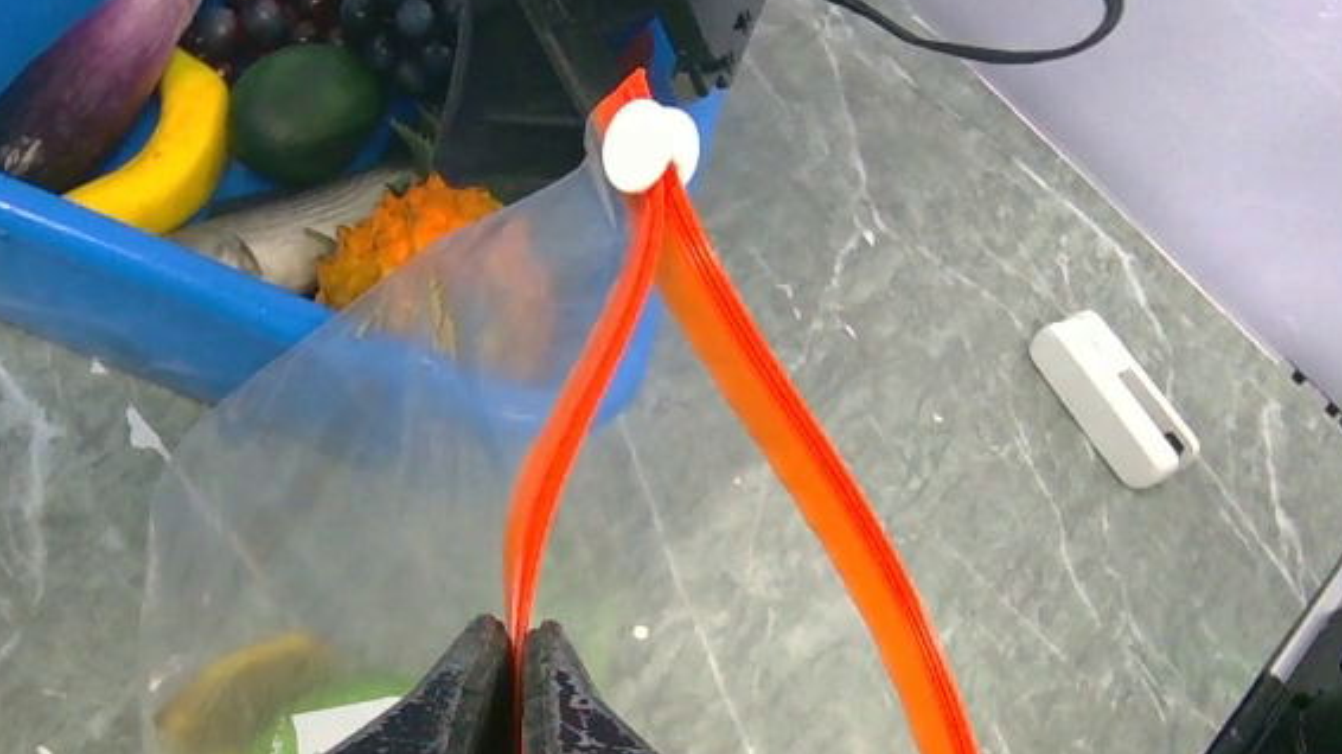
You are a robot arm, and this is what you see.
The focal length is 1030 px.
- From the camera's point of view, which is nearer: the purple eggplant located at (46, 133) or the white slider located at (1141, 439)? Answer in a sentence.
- I'd say the purple eggplant.
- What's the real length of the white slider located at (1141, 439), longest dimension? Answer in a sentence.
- My estimate is 10.3 centimeters.
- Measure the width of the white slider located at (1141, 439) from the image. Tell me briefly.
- Probably around 4.5 centimeters.
